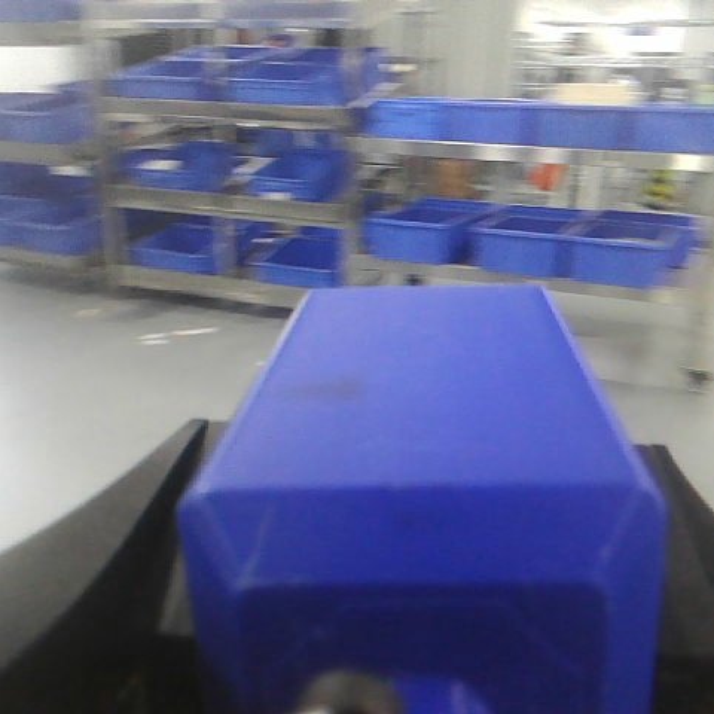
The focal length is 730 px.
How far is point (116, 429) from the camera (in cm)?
240.9
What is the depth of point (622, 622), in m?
0.067
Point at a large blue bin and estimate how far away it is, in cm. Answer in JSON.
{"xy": [424, 499], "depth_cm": 7.2}
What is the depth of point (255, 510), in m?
0.072
